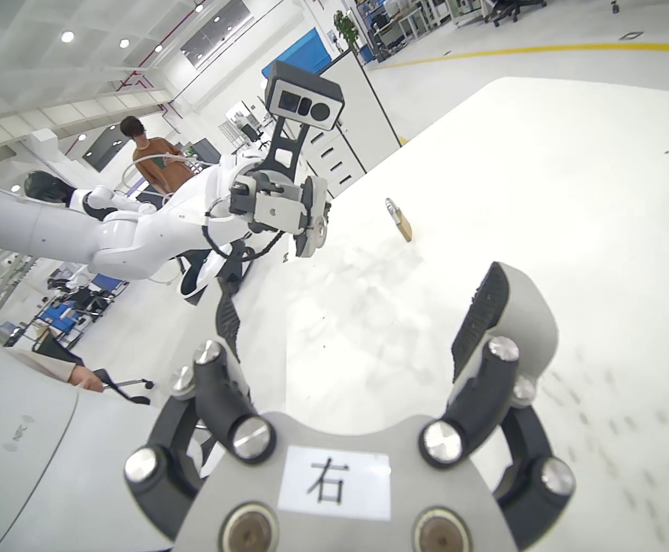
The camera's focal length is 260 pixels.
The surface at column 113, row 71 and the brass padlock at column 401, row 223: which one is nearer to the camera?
The brass padlock at column 401, row 223
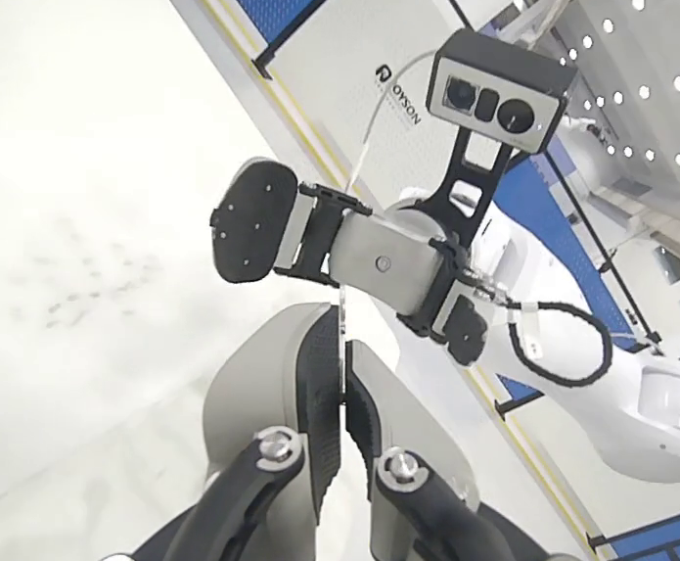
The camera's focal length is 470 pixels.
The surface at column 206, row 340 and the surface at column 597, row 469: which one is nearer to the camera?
The surface at column 206, row 340
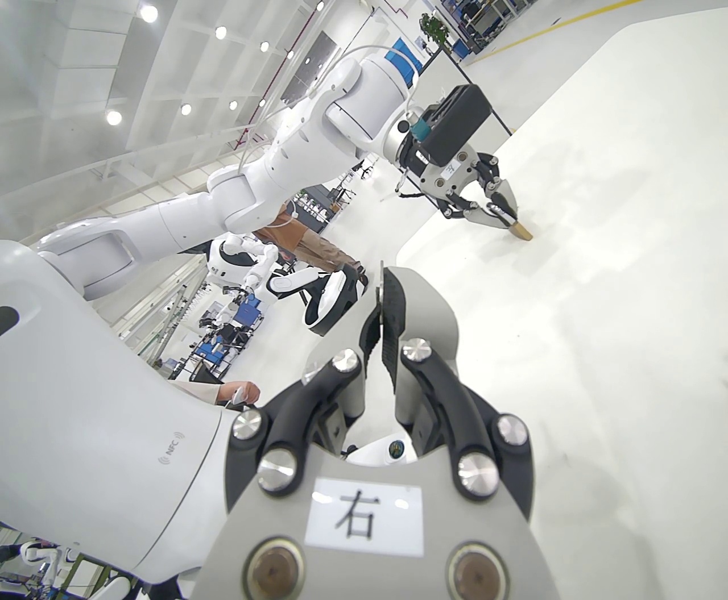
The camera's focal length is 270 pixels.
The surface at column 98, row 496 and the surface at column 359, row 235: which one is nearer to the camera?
The surface at column 98, row 496
